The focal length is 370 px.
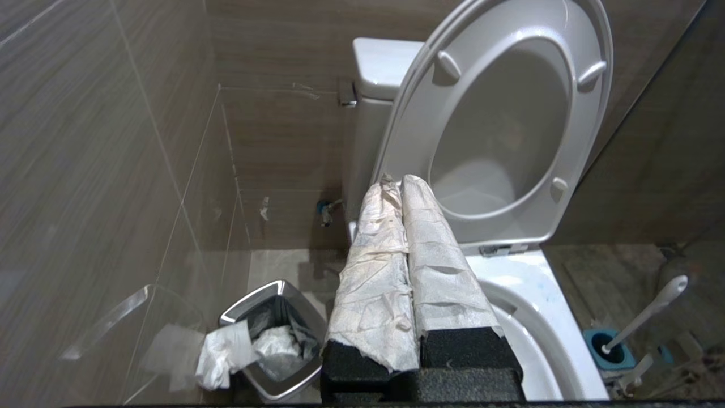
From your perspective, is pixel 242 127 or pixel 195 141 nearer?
pixel 195 141

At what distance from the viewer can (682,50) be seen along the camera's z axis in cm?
79.8

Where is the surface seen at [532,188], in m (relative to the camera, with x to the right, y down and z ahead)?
(0.303, -0.041, 0.662)

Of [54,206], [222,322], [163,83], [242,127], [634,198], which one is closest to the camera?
[54,206]

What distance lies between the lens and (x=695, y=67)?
84.2 centimetres

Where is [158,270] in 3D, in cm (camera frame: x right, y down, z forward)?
(-26.4, 7.6, 46.8)

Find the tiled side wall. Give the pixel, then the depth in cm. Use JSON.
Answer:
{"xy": [85, 170], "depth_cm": 30.8}

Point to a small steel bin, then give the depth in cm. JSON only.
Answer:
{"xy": [266, 300], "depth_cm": 80.5}

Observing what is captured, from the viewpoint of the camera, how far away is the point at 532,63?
19.69 inches

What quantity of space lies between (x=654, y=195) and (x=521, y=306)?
2.706ft

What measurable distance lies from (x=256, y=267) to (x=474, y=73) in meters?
0.966

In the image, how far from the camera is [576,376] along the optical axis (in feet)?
2.012

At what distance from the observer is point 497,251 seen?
74.8cm

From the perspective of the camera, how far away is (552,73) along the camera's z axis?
0.516 m

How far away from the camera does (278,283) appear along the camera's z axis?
2.678ft

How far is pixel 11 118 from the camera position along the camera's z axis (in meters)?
0.231

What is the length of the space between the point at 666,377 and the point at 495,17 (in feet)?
2.870

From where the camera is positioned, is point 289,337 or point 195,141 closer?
point 195,141

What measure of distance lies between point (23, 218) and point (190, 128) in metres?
0.392
